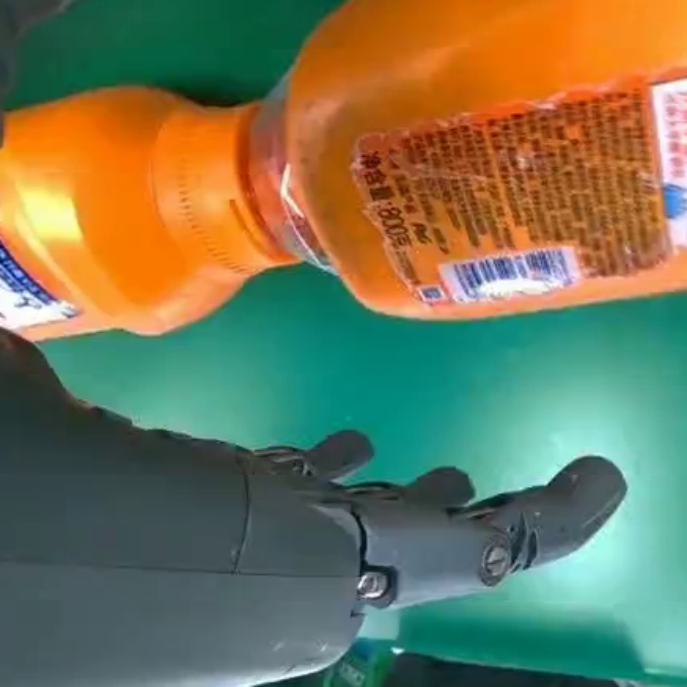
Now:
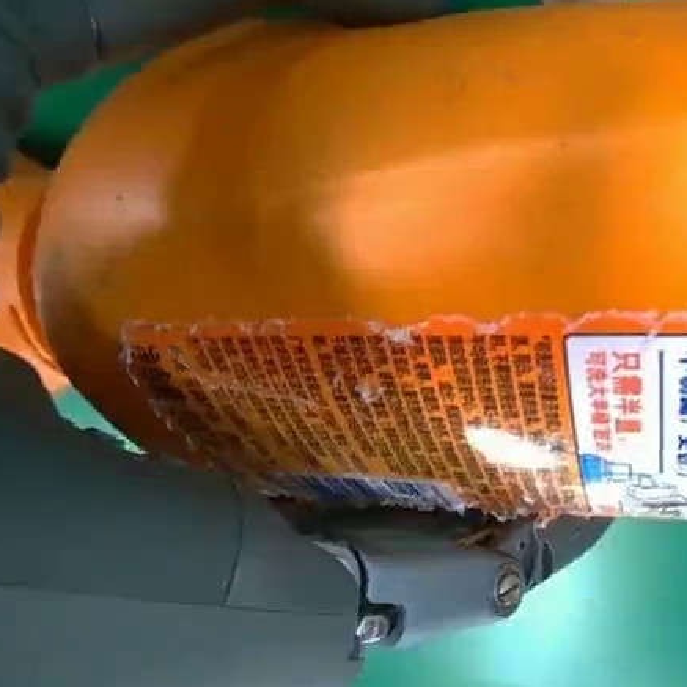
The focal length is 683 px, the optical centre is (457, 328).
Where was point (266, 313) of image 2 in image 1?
[456, 110]
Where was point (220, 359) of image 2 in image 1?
[423, 152]
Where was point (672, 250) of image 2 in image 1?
out of view
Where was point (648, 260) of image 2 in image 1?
out of view
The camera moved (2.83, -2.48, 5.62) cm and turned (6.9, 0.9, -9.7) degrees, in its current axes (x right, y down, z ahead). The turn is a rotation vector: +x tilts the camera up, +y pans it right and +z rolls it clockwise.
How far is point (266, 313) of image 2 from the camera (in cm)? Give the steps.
Same point in image 1: (456, 110)
Lens distortion: small
Without the rotation = (456, 110) rotated by (-6.9, -0.9, 9.7) degrees = (474, 199)
Parallax in x = 474 - 266 = 208 px
Pixels from centre = 474 - 457 = 17 px
Depth = (focal length × move right - pixels from centre × move ahead) / parallax = (683 × 2.83 - 17 × 5.62) / 208 = (1932.89 - 95.54) / 208 = 1837.35 / 208 = 8.8 cm
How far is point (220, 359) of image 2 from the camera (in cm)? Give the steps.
Same point in image 1: (423, 152)
Lens distortion: small
Without the rotation = (423, 152) rotated by (-6.9, -0.9, 9.7) degrees = (436, 233)
Parallax in x = 436 - 220 = 216 px
Pixels from centre = 436 - 457 = -21 px
Depth = (focal length × move right - pixels from centre × move ahead) / parallax = (683 × 2.83 - (-21) × 5.62) / 216 = (1932.89 - (-118.02)) / 216 = 2050.91 / 216 = 9.5 cm
